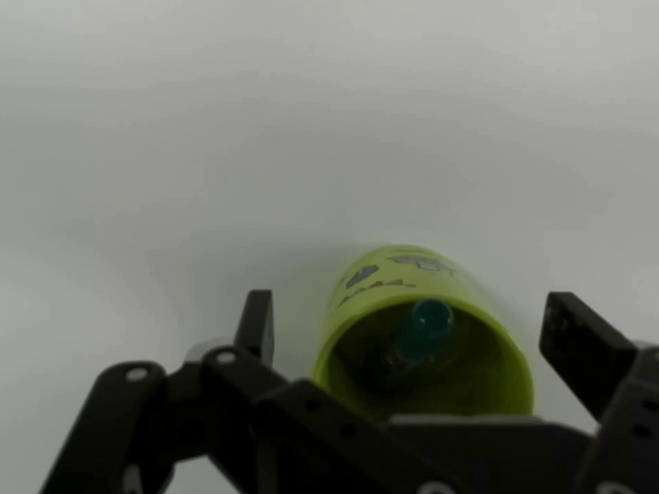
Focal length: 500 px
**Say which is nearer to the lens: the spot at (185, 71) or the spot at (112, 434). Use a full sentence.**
Depth-wise, of the spot at (185, 71) and the spot at (112, 434), the nearer is the spot at (112, 434).

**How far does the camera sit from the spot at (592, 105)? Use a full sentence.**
The camera depth at the spot at (592, 105) is 0.252 m.

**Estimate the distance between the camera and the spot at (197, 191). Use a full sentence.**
The depth of the spot at (197, 191) is 0.275 m.

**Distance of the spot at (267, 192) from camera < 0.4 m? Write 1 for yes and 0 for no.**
1

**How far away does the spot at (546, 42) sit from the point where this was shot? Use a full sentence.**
The distance from the camera to the spot at (546, 42) comes out to 0.247 m.

